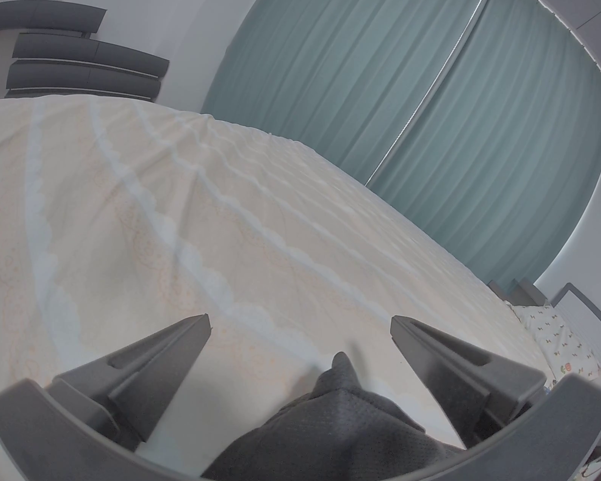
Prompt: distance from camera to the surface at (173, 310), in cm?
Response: about 7.8 cm

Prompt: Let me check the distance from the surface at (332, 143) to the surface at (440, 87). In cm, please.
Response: about 84.2 cm

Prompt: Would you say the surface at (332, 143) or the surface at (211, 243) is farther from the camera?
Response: the surface at (332, 143)

